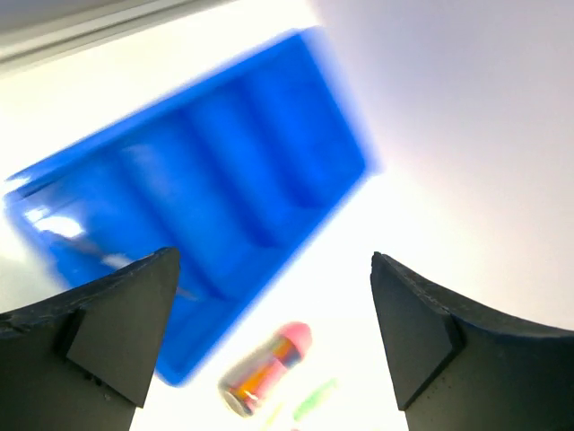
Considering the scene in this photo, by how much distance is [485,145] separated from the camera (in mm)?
467

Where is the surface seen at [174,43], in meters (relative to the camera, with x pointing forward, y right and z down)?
(0.395, -0.127, -0.198)

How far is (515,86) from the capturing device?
1.335 feet

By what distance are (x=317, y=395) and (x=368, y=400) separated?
12.8 cm

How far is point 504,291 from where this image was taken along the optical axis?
0.58 metres

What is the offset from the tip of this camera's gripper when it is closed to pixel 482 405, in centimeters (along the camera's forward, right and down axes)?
(-8.3, 4.4, 1.9)

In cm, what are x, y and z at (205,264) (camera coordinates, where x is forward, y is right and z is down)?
(38.7, -8.9, 5.0)

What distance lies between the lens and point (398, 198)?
0.61 metres

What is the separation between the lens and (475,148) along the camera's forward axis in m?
0.48

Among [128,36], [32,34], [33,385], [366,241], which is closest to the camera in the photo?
[33,385]

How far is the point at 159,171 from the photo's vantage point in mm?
366

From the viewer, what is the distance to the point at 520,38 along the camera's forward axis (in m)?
0.38

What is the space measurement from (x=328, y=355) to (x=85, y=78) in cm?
45.4

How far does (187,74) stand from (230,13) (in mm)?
117

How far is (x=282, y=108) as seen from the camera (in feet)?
1.56

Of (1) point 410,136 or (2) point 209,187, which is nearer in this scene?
(2) point 209,187

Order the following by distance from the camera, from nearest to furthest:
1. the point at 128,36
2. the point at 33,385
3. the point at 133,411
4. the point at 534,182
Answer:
the point at 33,385
the point at 133,411
the point at 128,36
the point at 534,182

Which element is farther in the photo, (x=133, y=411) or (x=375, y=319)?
(x=375, y=319)

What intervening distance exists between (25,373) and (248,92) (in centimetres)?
37.9

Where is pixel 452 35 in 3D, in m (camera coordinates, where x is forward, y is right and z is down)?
(0.417, 0.198, -0.219)

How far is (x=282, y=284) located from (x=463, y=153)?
12.24 inches

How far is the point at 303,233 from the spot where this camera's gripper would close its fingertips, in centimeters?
24.2

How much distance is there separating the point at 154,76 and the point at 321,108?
0.20 m

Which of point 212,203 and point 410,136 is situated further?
point 410,136

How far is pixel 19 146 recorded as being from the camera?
0.29 m

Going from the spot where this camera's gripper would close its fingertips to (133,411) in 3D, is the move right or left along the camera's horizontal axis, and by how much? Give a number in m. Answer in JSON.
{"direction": "left", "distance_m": 0.042}

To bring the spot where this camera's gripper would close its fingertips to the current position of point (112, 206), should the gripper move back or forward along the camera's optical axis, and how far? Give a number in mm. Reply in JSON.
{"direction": "forward", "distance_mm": 186}
